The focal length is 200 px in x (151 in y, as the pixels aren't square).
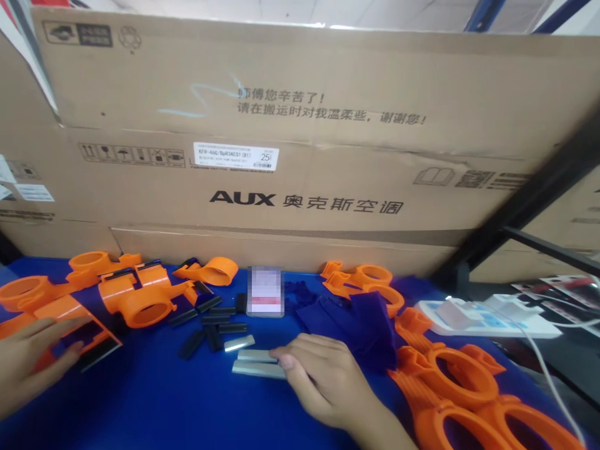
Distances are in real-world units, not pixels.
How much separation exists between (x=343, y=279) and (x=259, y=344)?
0.252 meters

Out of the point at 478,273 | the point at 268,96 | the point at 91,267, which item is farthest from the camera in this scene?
the point at 478,273

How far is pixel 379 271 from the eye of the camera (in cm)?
55.6

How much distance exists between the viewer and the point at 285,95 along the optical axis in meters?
0.295

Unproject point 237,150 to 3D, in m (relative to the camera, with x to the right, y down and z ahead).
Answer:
(-0.106, -0.168, 0.320)

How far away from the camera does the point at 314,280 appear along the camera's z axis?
1.715 feet

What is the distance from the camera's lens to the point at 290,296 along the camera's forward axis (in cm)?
46.5

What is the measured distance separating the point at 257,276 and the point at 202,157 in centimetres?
34.9

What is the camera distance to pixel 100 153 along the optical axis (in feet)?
0.909

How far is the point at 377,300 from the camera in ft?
1.369

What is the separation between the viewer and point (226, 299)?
42.3 centimetres

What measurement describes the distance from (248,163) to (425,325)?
50.7cm

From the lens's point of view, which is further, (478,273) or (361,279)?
(478,273)

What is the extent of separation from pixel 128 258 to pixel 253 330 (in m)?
0.382

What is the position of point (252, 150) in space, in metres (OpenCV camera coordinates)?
(-0.082, -0.168, 0.325)

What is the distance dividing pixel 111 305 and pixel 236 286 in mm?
242

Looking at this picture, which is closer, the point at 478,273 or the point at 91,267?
the point at 91,267

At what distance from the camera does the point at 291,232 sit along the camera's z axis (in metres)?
0.474

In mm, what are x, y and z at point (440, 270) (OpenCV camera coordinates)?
(351, 156, 617)

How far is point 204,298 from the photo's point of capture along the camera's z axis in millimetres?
386

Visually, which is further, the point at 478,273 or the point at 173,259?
the point at 478,273

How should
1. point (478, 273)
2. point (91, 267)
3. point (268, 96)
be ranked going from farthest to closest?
1. point (478, 273)
2. point (91, 267)
3. point (268, 96)

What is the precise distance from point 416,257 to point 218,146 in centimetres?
57.1
